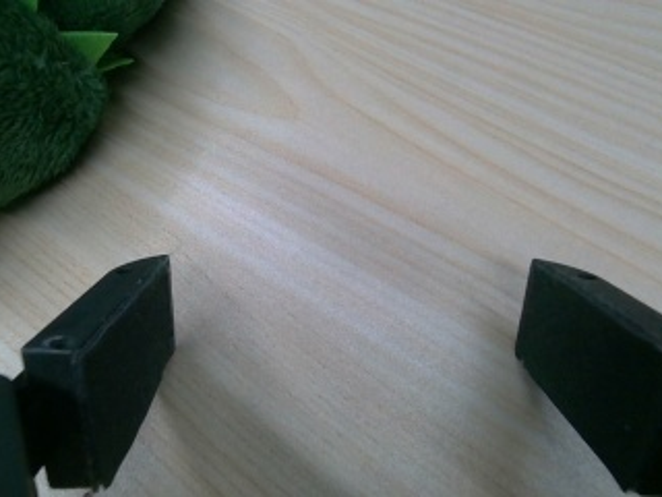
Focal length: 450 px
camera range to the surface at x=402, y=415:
10 cm
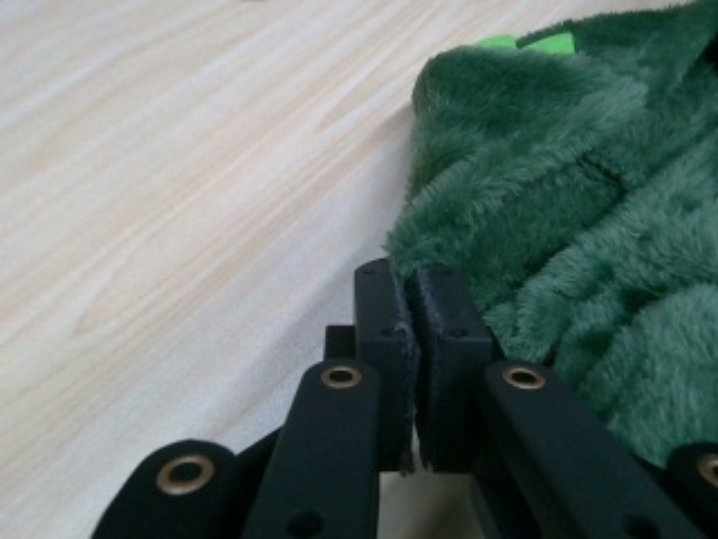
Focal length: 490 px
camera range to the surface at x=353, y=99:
18 cm
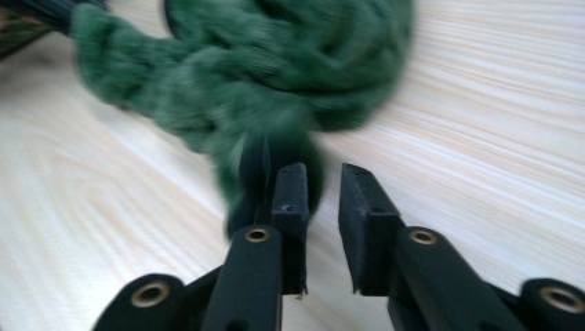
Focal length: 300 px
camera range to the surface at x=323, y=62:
15 cm
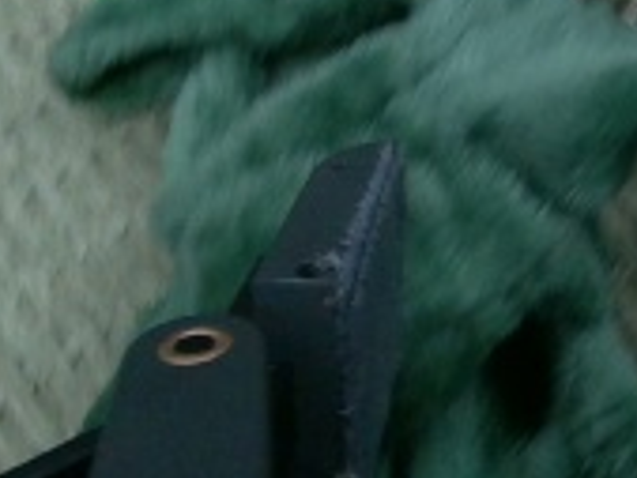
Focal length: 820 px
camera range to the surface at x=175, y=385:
7 cm
